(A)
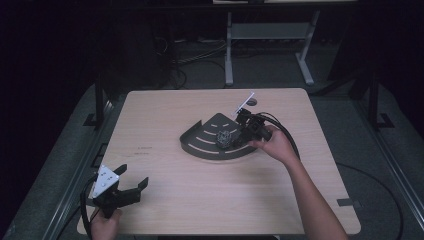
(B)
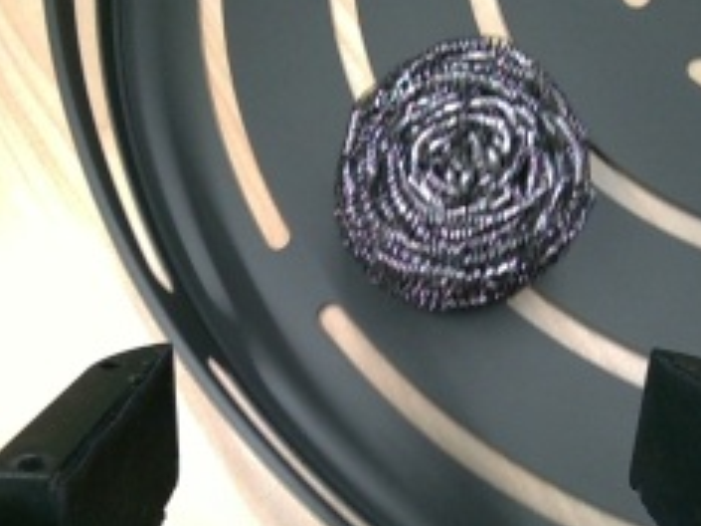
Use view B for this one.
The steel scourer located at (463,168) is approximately 6 centimetres in width.
